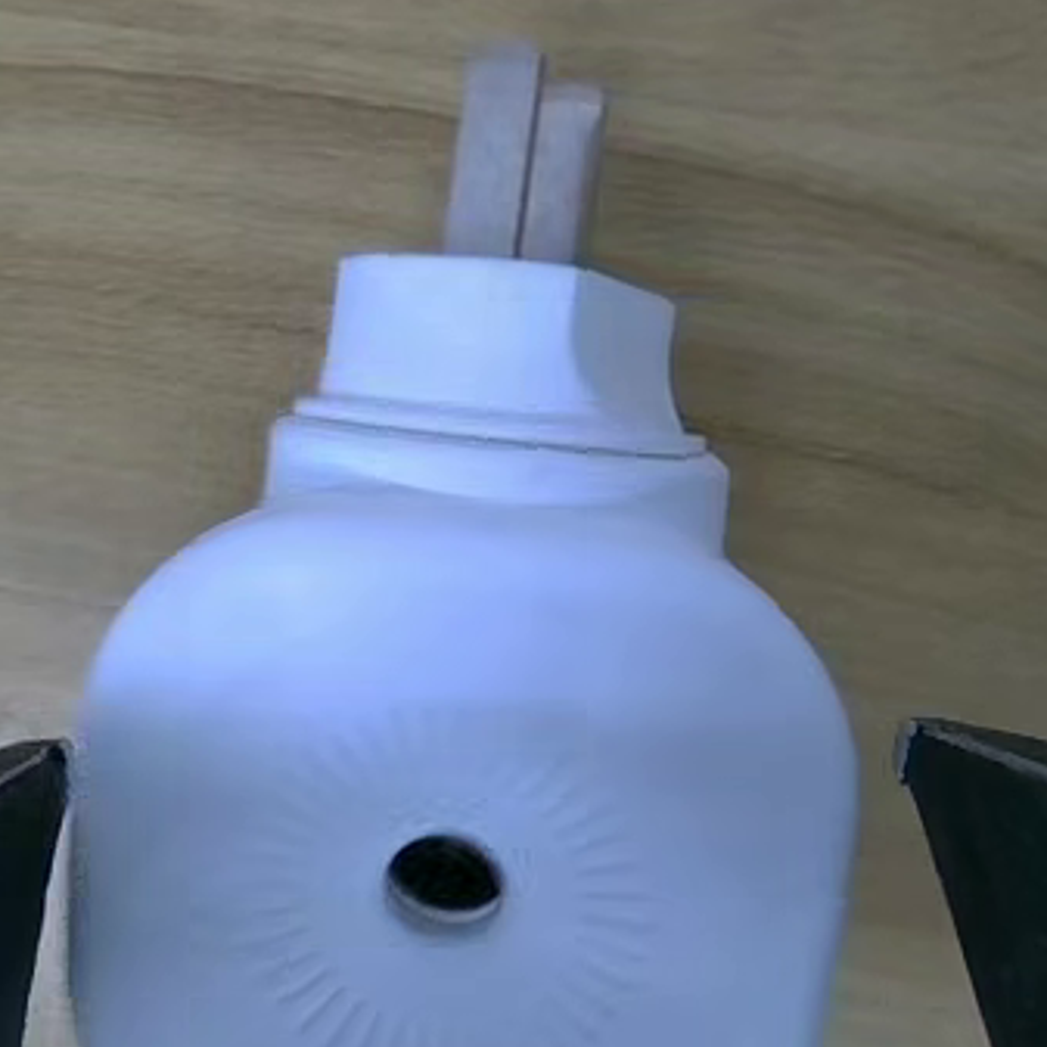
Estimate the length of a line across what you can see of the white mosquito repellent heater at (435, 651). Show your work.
Real size ≈ 5.0 cm
Edge pixels: (107, 638), (821, 667)
Size in the image = √((821 - 107)² + (667 - 638)²) = 715 px
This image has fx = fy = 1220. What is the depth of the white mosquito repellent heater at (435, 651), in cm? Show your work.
Depth = focal length × real size / size in the image = 1220 × 5.0 / 715 = 8.5 cm
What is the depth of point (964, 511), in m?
0.113
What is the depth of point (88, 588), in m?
0.122
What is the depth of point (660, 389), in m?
0.093
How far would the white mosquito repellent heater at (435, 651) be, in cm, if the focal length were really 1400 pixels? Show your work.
Depth = focal length × real size / size in the image = 1400 × 5.0 / 715 = 9.8 cm
